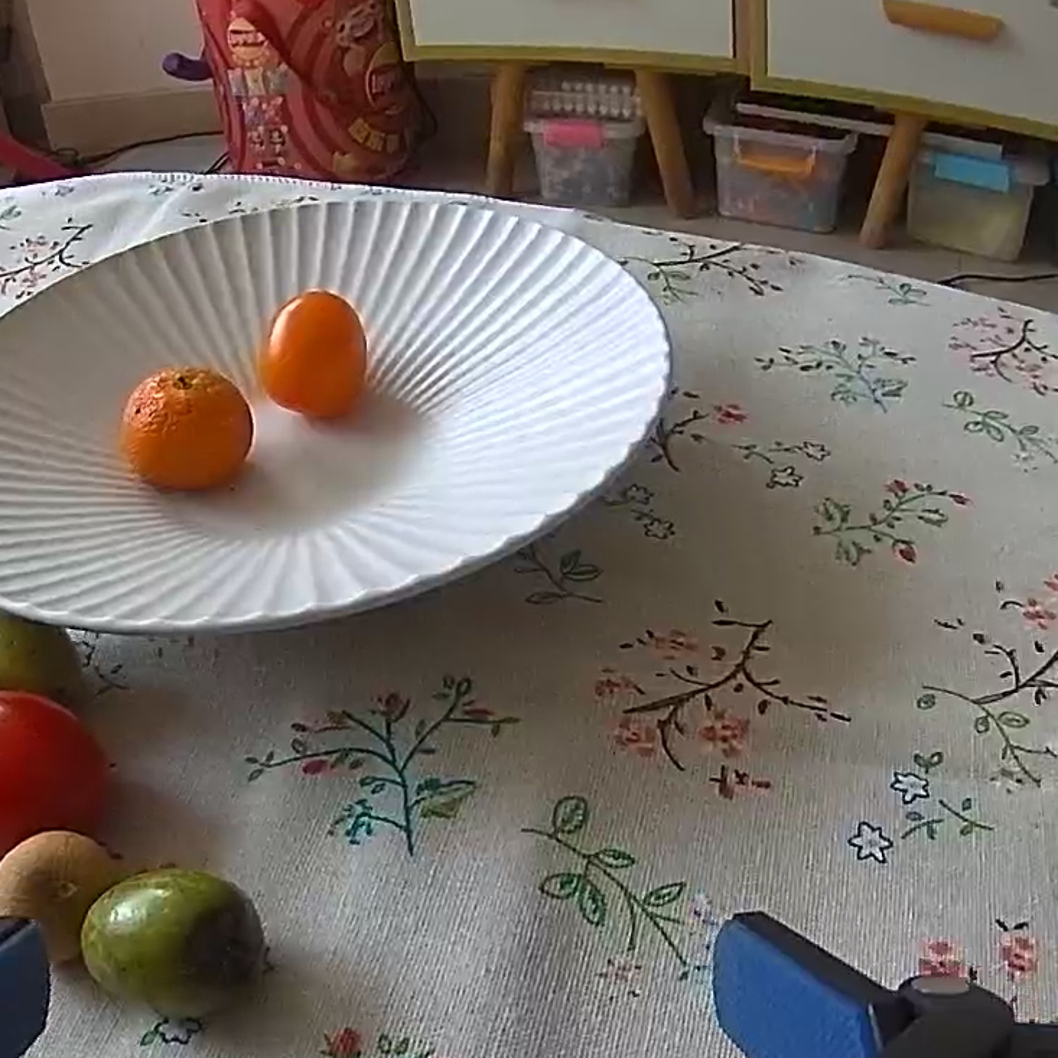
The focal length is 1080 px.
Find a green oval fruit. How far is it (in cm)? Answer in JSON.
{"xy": [175, 943], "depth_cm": 17.9}
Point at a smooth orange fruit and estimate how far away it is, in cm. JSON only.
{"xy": [184, 435], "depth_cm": 28.3}
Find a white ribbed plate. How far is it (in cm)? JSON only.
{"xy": [520, 357], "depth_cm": 29.7}
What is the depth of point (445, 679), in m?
0.24
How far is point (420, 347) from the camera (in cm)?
32.0
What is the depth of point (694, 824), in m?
0.21
